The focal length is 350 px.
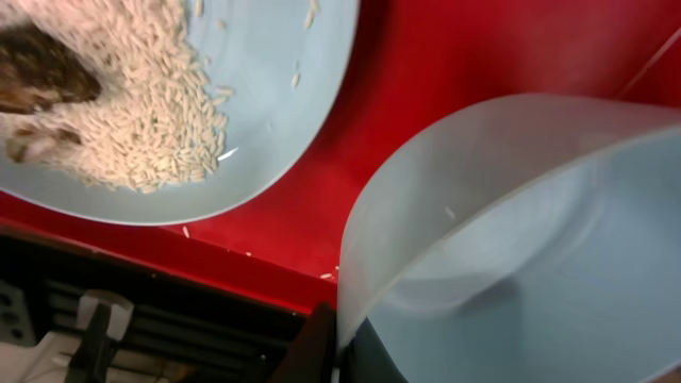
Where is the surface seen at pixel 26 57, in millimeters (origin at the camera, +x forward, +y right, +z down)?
(112, -102, -43)

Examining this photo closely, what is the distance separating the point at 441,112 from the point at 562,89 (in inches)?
1.74

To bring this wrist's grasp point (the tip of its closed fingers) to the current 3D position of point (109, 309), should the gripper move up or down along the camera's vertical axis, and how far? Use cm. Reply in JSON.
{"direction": "down", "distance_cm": 3.1}

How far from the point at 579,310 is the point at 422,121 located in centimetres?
9.2

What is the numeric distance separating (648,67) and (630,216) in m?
0.053

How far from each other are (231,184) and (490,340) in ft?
0.404

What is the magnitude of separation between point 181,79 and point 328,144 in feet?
0.198

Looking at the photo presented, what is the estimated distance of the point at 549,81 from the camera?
125 millimetres

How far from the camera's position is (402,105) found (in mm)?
134

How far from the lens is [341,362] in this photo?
0.070m

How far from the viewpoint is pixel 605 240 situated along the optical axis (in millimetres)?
123

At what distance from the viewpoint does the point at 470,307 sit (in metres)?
0.147

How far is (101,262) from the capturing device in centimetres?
19.9

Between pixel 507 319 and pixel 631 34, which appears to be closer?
pixel 631 34

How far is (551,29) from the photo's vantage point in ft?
0.379

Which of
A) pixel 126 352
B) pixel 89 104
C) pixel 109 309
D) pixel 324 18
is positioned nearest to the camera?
pixel 324 18

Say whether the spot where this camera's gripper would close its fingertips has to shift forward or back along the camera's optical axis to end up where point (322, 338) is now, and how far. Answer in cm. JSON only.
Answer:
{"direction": "back", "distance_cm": 2.5}

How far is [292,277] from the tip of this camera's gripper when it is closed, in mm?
102

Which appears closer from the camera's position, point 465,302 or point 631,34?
point 631,34

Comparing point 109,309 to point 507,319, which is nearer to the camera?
point 507,319

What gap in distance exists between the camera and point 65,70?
0.117 m

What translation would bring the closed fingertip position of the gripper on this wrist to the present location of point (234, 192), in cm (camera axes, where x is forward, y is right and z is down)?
(4.6, -4.2, -3.4)

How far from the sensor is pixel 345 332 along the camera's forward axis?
70 millimetres

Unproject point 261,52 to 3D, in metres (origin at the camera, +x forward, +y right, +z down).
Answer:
(0.116, -0.026, -0.046)

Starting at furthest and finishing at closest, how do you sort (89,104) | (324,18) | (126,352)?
(126,352) > (89,104) > (324,18)

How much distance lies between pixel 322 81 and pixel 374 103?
29 mm

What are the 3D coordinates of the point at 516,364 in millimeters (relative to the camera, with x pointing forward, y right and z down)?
(132, 69, 67)
